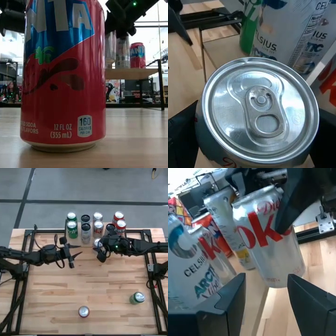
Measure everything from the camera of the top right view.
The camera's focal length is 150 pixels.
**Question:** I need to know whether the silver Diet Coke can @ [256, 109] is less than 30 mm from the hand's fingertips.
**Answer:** no

